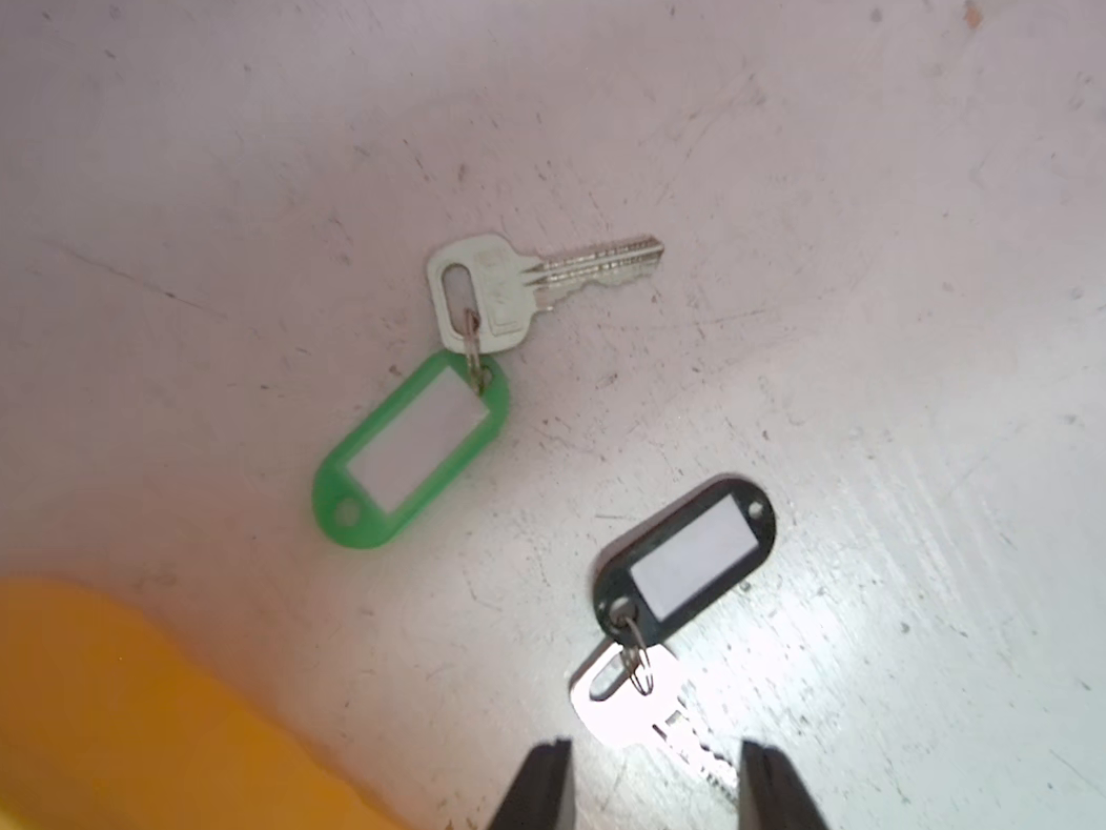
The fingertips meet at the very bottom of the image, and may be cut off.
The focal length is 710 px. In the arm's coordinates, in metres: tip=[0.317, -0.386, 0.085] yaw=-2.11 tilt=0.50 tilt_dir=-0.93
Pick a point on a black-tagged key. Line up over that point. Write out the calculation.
Black-tagged key: pixel (699, 546)
Going straight down, the gripper lands at: (591, 620)
Gap right in the picture: about 0.026 m
Gap up in the picture: about 0.015 m
Picture right, in the arm's axes = (cos(yaw), sin(yaw)) = (cos(-2.11), sin(-2.11)) = (-0.513, -0.858)
Picture up, in the arm's axes = (-sin(yaw), cos(yaw)) = (0.858, -0.513)
Move = gap right * picture right + gap up * picture up = 0.026 * (-0.513, -0.858) + 0.015 * (0.858, -0.513) = (0.000, -0.030) m
New position = tip + move = (0.317, -0.386) + (0.000, -0.030) = (0.317, -0.416) m
Length of the move = sqrt(0.000^2 + (-0.030)^2) = 0.030 m
Lined up to begin with (within 0.02 m)? 0.030 >= 0.02, so no
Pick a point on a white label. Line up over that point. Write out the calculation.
White label: pixel (427, 432)
Going straight down, the gripper lands at: (591, 620)
Gap right in the picture: about -0.035 m
Gap up in the picture: about 0.042 m
Picture right, in the arm's axes = (cos(yaw), sin(yaw)) = (cos(-2.11), sin(-2.11)) = (-0.513, -0.858)
Picture up, in the arm's axes = (-sin(yaw), cos(yaw)) = (0.858, -0.513)
Move = gap right * picture right + gap up * picture up = -0.035 * (-0.513, -0.858) + 0.042 * (0.858, -0.513) = (0.054, 0.008) m
New position = tip + move = (0.317, -0.386) + (0.054, 0.008) = (0.371, -0.378) m
Length of the move = sqrt(0.054^2 + 0.008^2) = 0.055 m
Lined up to begin with (within 0.02 m)? 0.055 >= 0.02, so no
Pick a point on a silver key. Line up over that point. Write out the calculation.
Silver key: pixel (517, 283)
Going straight down, the gripper lands at: (591, 620)
Gap right in the picture: about -0.016 m
Gap up in the picture: about 0.072 m
Picture right, in the arm's axes = (cos(yaw), sin(yaw)) = (cos(-2.11), sin(-2.11)) = (-0.513, -0.858)
Picture up, in the arm's axes = (-sin(yaw), cos(yaw)) = (0.858, -0.513)
Move = gap right * picture right + gap up * picture up = -0.016 * (-0.513, -0.858) + 0.072 * (0.858, -0.513) = (0.070, -0.023) m
New position = tip + move = (0.317, -0.386) + (0.070, -0.023) = (0.387, -0.409) m
Length of the move = sqrt(0.070^2 + (-0.023)^2) = 0.074 m
Lined up to begin with (within 0.02 m)? 0.074 >= 0.02, so no
